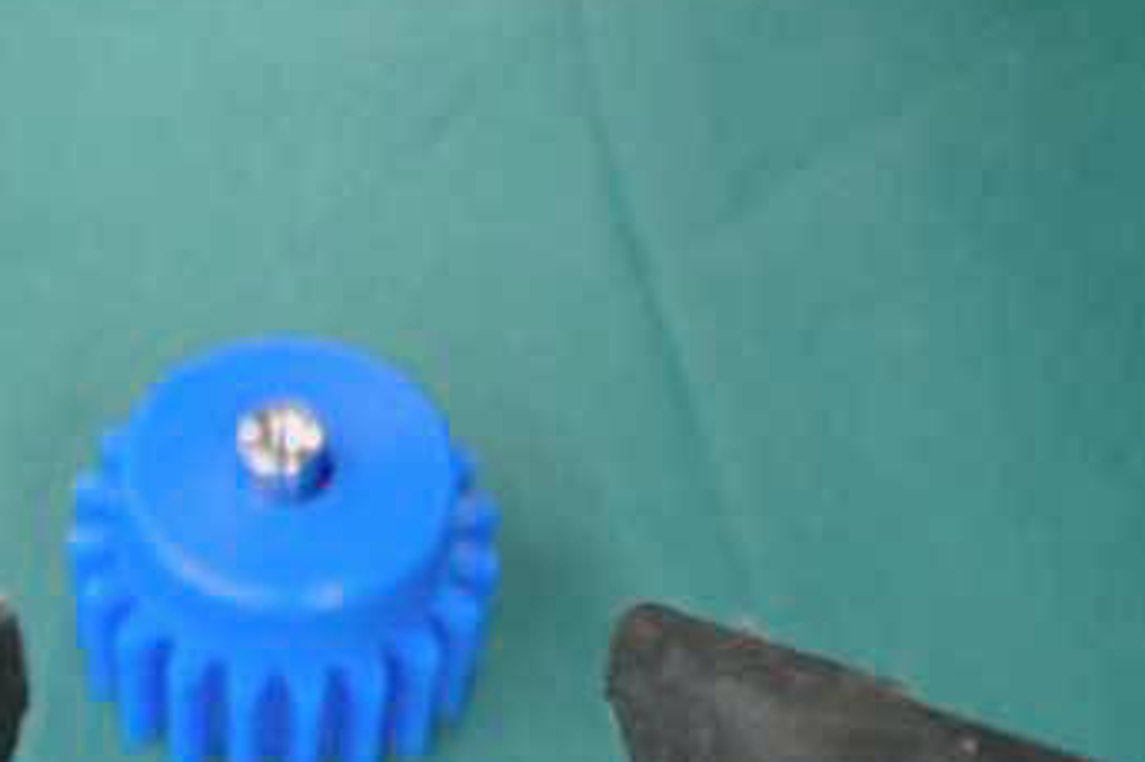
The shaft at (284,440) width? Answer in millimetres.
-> 13mm
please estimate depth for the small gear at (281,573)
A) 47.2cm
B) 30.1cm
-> B)
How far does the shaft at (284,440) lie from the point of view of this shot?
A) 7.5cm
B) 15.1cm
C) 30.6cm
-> C)
